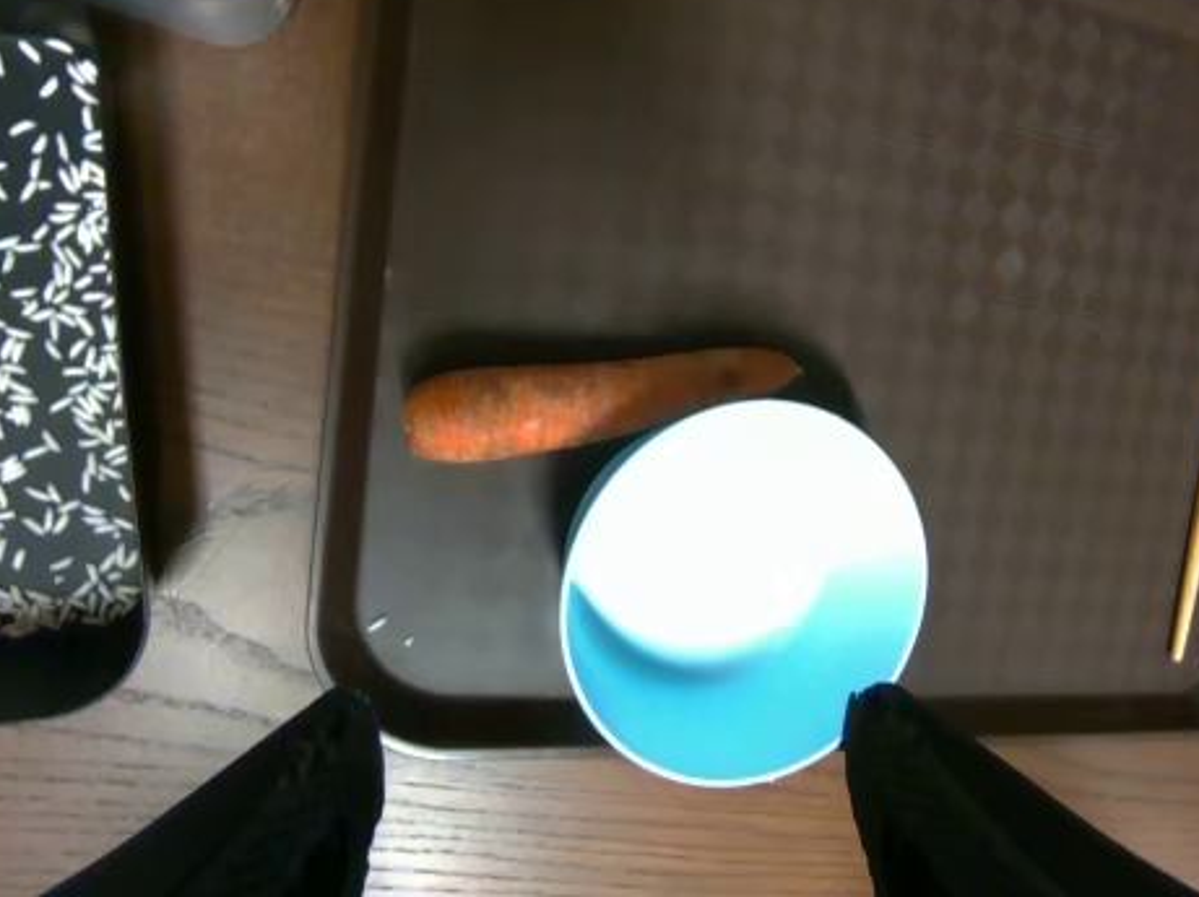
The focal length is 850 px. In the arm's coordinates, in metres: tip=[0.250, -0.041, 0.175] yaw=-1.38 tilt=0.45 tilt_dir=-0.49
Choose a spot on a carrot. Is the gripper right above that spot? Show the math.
Carrot: at (487, 414)
Spot straight below the gripper: (437, 470)
Error right in the image ≈ 0.011 m
Error up in the image ≈ 0.021 m
Image right, in the arm's axes = (cos(yaw), sin(yaw)) = (cos(-1.38), sin(-1.38)) = (0.190, -0.982)
Image up, in the arm's axes = (-sin(yaw), cos(yaw)) = (0.982, 0.190)
Move = error right × image right + error up × image up = 0.011 × (0.190, -0.982) + 0.021 × (0.982, 0.190) = (0.023, -0.007) m
Target = tip + move = (0.250, -0.041) + (0.023, -0.007) = (0.273, -0.048) m
Length of the move = √(0.023² + (-0.007)²) = 0.024 m
Lined up (within 0.02 m)? 0.024 ≥ 0.02, so no
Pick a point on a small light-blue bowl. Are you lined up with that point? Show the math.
Small light-blue bowl: at (742, 586)
Spot straight below the gripper: (437, 470)
Error right in the image ≈ 0.107 m
Error up in the image ≈ -0.045 m
Image right, in the arm's axes = (cos(yaw), sin(yaw)) = (cos(-1.38), sin(-1.38)) = (0.190, -0.982)
Image up, in the arm's axes = (-sin(yaw), cos(yaw)) = (0.982, 0.190)
Move = error right × image right + error up × image up = 0.107 × (0.190, -0.982) + (-0.045) × (0.982, 0.190) = (-0.024, -0.114) m
Target = tip + move = (0.250, -0.041) + (-0.024, -0.114) = (0.226, -0.155) m
Length of the move = √((-0.024)² + (-0.114)²) = 0.116 m
Lined up (within 0.02 m)? 0.116 ≥ 0.02, so no
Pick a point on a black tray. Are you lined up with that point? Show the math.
Black tray: at (888, 167)
Spot straight below the gripper: (437, 470)
Error right in the image ≈ 0.159 m
Error up in the image ≈ 0.105 m
Image right, in the arm's axes = (cos(yaw), sin(yaw)) = (cos(-1.38), sin(-1.38)) = (0.190, -0.982)
Image up, in the arm's axes = (-sin(yaw), cos(yaw)) = (0.982, 0.190)
Move = error right × image right + error up × image up = 0.159 × (0.190, -0.982) + 0.105 × (0.982, 0.190) = (0.133, -0.136) m
Target = tip + move = (0.250, -0.041) + (0.133, -0.136) = (0.383, -0.177) m
Length of the move = √(0.133² + (-0.136)²) = 0.190 m
Lined up (within 0.02 m)? 0.190 ≥ 0.02, so no
